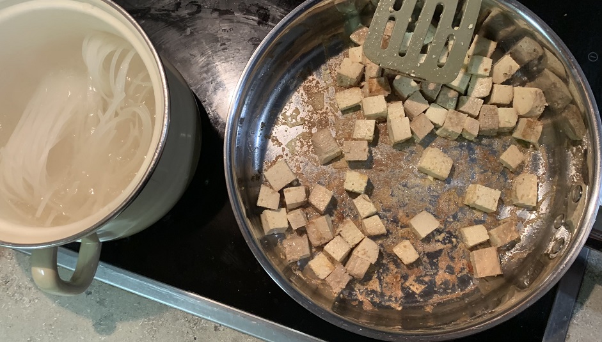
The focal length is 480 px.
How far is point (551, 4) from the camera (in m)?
0.374
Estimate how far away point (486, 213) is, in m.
0.375
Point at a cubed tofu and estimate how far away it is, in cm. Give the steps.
Position in the image: (482, 197)
Edge pixels: (466, 194), (497, 201)
Size in pixels = √((497 − 466)² + (201 − 194)²) = 32 px
Real size ≈ 2.4 cm
Depth = focal length × real size / size in pixels = 480 × 2.4 / 32 = 36.0 cm
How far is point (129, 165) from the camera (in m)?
0.290
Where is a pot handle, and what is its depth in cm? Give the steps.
Position in the image: (79, 275)
Edge pixels: (33, 280), (100, 256)
Size in pixels = √((100 − 33)² + (280 − 256)²) = 71 px
Real size ≈ 4.1 cm
Depth = focal length × real size / size in pixels = 480 × 4.1 / 71 = 27.7 cm
